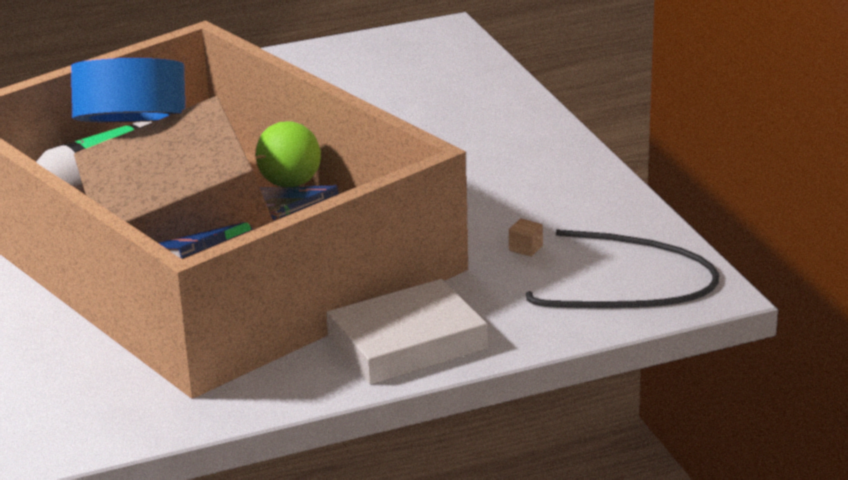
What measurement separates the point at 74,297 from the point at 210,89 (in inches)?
13.86

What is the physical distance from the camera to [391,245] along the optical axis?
156.7cm

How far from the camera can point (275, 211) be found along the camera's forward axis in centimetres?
162.0

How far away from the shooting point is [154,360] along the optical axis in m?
1.510

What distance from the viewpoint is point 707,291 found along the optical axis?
1592 millimetres

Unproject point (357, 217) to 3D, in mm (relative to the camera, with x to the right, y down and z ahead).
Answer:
(-56, -19, 1528)

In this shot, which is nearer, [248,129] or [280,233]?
[280,233]

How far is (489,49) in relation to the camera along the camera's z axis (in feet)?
6.775

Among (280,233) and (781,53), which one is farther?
(781,53)

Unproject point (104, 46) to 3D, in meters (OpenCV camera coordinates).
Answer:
(-0.659, -0.399, 3.758)

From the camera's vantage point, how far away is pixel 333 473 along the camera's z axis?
8.144 ft

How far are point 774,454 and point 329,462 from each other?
24.87 inches

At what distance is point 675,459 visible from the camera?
8.156 ft

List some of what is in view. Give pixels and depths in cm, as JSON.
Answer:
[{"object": "block", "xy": [525, 237], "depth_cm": 165.3}, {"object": "box", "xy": [407, 331], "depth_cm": 151.1}]

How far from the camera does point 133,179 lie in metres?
1.607

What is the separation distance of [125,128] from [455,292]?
406 mm

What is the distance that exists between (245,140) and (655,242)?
44.4 centimetres

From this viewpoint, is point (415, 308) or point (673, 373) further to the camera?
point (673, 373)
